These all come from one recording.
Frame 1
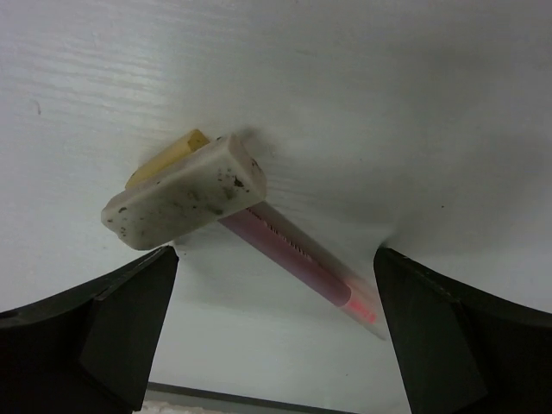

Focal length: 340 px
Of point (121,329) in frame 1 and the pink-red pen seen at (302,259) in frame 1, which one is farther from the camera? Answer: pink-red pen seen at (302,259) in frame 1
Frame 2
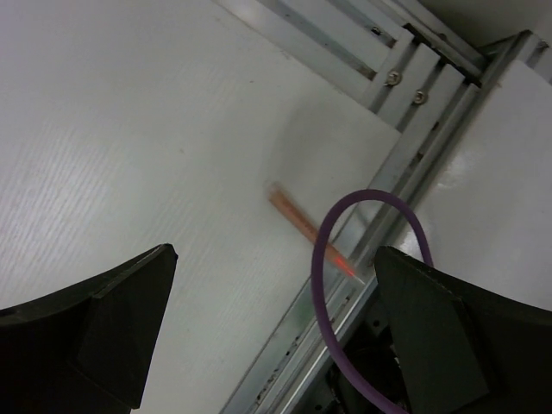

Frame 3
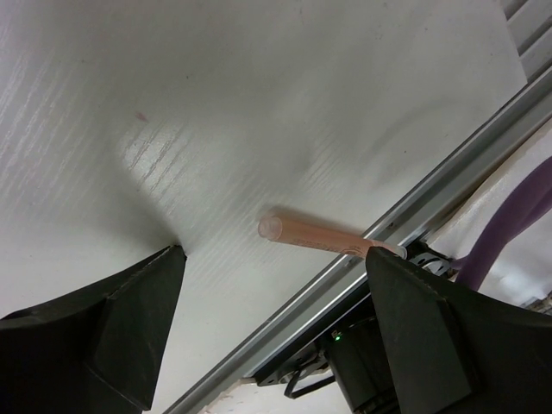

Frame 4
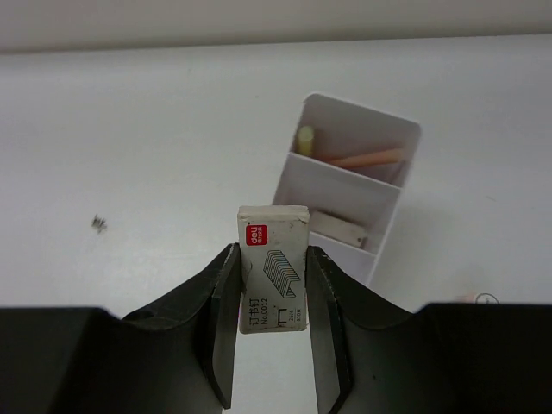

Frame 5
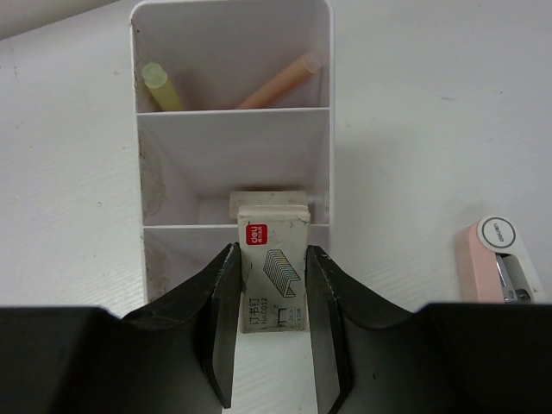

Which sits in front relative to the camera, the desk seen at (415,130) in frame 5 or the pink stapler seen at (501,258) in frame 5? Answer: pink stapler
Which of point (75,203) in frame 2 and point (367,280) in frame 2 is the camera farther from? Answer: point (367,280) in frame 2
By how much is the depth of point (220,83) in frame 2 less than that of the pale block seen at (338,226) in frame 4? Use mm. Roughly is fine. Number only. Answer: 97
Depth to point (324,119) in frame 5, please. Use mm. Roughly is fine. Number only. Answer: 164
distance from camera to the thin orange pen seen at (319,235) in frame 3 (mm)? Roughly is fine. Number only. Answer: 173
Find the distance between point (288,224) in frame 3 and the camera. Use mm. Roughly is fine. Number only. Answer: 158
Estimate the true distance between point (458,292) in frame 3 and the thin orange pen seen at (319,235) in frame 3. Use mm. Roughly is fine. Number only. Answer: 89
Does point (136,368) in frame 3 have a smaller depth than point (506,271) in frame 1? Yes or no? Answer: yes
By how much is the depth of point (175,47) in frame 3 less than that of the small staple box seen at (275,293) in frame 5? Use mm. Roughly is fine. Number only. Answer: 53
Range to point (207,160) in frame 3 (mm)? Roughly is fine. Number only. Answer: 119
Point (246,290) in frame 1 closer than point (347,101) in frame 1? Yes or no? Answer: no
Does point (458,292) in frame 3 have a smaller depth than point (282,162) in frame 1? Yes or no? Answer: yes
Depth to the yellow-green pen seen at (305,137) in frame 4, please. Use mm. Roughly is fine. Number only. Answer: 275
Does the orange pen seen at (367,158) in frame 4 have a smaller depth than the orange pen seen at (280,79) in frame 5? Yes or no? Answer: no
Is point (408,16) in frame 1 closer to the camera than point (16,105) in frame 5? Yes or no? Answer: yes
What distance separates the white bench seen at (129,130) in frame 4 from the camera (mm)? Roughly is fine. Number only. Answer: 420
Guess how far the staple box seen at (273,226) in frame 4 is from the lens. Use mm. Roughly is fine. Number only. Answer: 133
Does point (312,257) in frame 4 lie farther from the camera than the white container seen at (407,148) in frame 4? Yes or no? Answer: no
